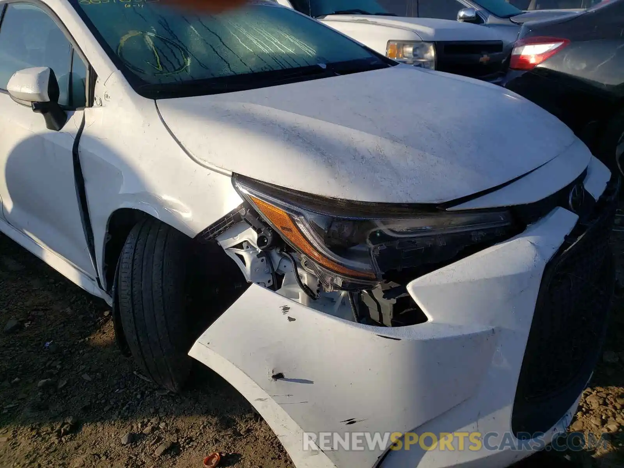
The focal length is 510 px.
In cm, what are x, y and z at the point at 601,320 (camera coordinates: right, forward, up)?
(98, 174, -30)

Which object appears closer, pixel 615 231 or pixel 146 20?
pixel 146 20

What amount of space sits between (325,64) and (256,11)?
66cm

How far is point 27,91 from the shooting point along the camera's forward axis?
83.9 inches

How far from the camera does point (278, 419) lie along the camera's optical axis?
1.40 meters

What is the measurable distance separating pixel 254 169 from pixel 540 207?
927 millimetres

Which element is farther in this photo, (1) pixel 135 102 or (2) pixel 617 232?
(2) pixel 617 232

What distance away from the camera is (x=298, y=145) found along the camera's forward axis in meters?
1.63

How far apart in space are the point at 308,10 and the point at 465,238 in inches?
148

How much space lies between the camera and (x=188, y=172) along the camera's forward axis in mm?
1699

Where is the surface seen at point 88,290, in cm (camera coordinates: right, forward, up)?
(-108, 248, -28)

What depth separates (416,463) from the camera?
4.40ft

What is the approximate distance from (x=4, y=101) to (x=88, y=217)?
3.32 feet

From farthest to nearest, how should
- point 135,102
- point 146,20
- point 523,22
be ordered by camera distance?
point 523,22
point 146,20
point 135,102

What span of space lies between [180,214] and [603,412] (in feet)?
5.87

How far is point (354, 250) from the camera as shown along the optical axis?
151 cm

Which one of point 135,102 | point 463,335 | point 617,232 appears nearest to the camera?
point 463,335

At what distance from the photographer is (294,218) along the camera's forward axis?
59.2 inches

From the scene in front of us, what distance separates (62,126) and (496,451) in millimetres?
2084

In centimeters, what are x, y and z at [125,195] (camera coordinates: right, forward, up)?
(-70, 192, 14)

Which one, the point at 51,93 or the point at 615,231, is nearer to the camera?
the point at 51,93

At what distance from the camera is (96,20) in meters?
2.24

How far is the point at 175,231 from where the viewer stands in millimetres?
1963
